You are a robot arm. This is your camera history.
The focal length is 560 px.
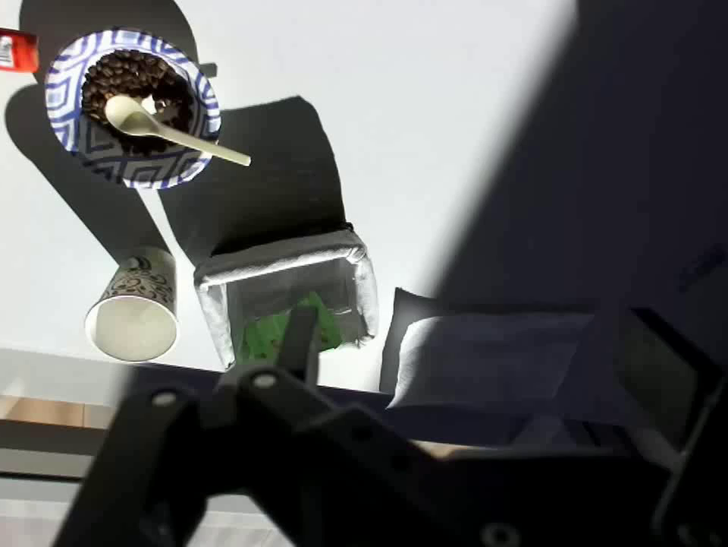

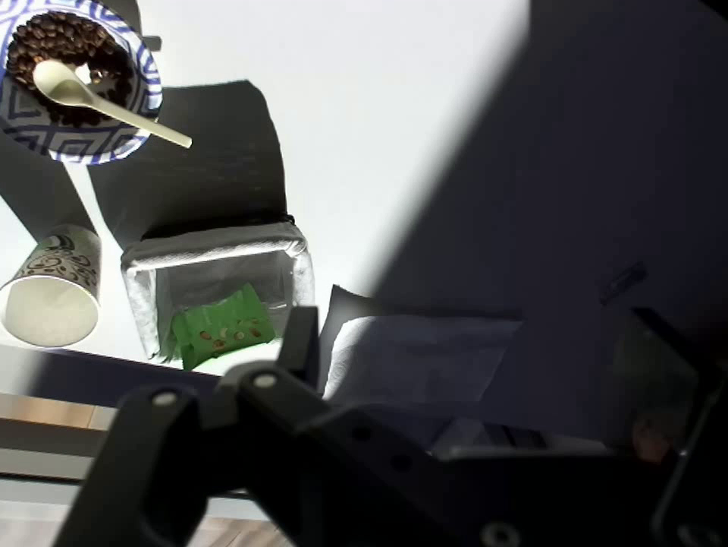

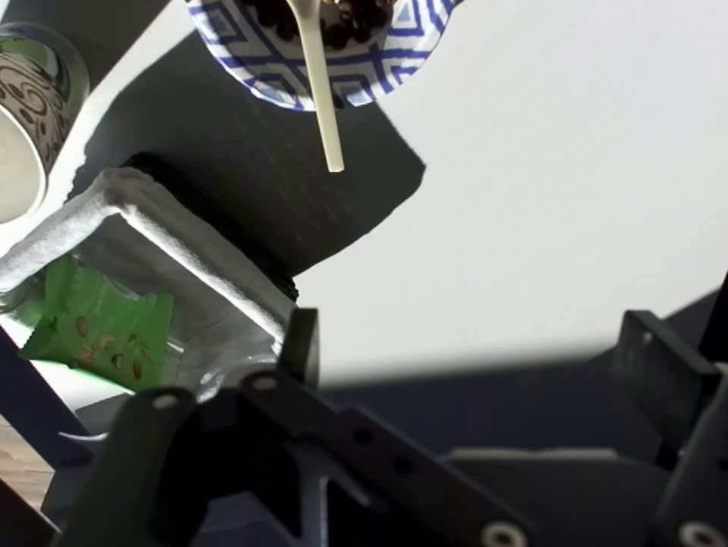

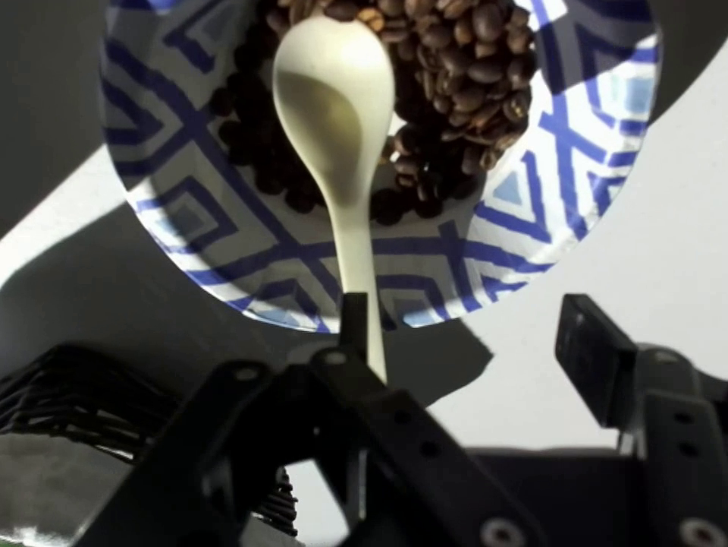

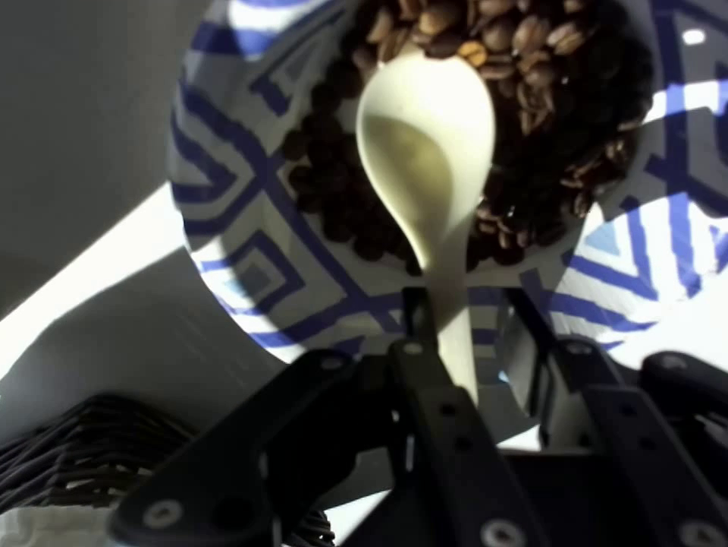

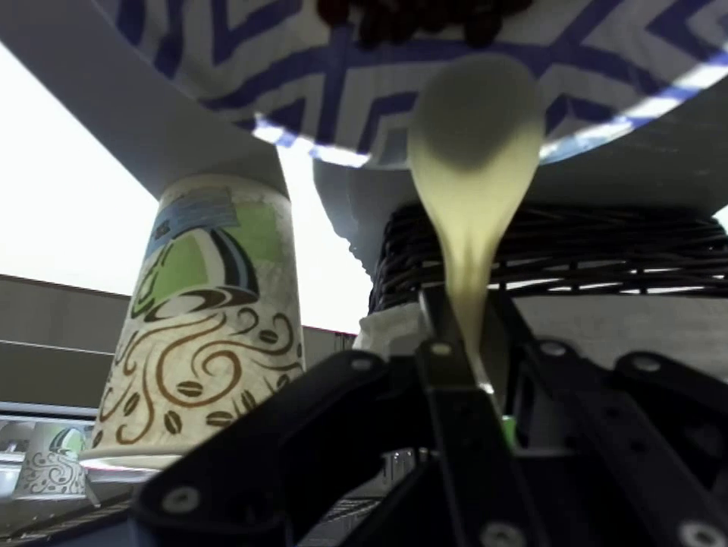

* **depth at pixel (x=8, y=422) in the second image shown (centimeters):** 70.9
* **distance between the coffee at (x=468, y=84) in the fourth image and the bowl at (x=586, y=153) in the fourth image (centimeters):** 4.1
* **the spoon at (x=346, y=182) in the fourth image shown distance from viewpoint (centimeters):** 16.6
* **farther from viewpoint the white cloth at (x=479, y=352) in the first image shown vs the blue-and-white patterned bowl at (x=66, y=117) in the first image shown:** white cloth
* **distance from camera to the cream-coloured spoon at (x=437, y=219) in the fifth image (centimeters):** 14.9
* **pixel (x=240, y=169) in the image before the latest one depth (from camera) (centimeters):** 13.6
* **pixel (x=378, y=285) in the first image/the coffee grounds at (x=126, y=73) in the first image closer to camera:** coffee grounds at (x=126, y=73) in the first image
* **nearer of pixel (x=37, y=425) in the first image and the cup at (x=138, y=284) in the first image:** cup at (x=138, y=284) in the first image
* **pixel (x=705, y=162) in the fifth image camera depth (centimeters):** 14.2
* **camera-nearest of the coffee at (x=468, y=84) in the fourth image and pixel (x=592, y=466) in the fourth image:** pixel (x=592, y=466) in the fourth image
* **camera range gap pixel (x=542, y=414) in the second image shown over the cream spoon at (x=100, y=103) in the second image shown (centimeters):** 48.1
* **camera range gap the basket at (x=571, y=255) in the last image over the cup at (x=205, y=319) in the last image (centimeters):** 3.9
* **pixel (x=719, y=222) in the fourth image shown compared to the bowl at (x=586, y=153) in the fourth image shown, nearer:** bowl at (x=586, y=153) in the fourth image shown
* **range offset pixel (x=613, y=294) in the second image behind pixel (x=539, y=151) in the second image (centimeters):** 16.8
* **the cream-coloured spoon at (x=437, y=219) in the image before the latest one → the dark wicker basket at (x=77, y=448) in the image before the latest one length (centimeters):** 16.3
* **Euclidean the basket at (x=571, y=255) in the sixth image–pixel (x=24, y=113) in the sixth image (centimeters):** 22.1
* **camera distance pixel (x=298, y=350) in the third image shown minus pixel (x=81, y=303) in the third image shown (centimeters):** -26.1
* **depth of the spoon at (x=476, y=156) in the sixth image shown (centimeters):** 13.9
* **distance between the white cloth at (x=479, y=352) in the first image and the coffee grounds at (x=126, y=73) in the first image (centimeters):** 56.8
